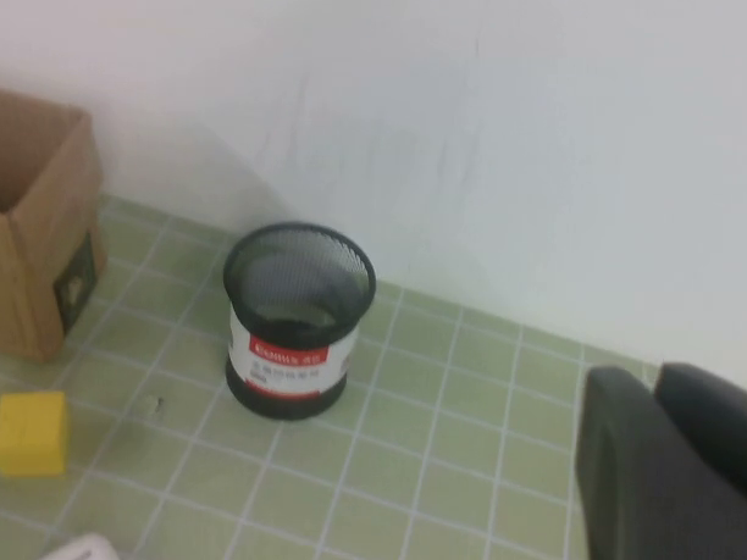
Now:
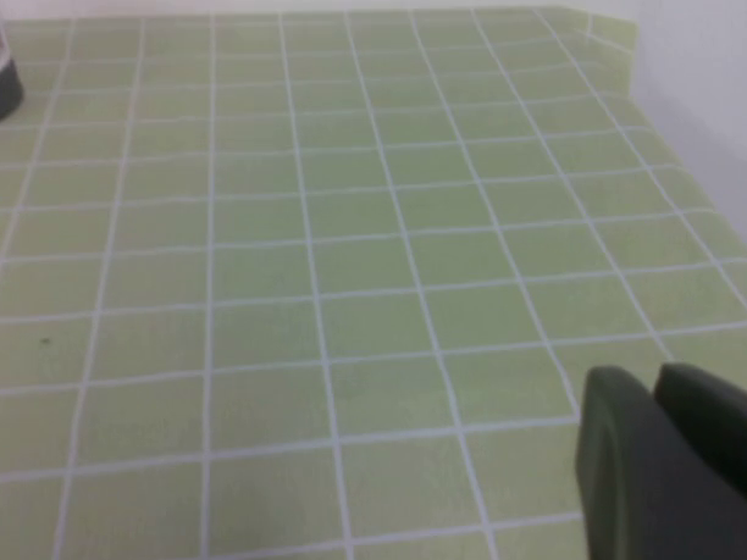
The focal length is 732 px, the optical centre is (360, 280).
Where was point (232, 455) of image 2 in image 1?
out of view
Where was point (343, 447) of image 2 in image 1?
out of view
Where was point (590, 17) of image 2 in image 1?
out of view
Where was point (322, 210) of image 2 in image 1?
out of view
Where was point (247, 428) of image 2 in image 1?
out of view
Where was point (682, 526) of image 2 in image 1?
on the gripper
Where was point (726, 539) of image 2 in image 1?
on the gripper
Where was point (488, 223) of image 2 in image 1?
out of view
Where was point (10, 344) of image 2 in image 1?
out of view
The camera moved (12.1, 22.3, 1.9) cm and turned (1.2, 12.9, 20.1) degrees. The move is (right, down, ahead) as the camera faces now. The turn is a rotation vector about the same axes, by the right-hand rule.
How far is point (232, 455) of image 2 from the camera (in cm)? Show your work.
Same point in image 1: out of view, so can't triangulate
Depth by eye: about 28.5 cm
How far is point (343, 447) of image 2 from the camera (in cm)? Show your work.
Same point in image 1: out of view, so can't triangulate
Depth by eye: about 28.9 cm
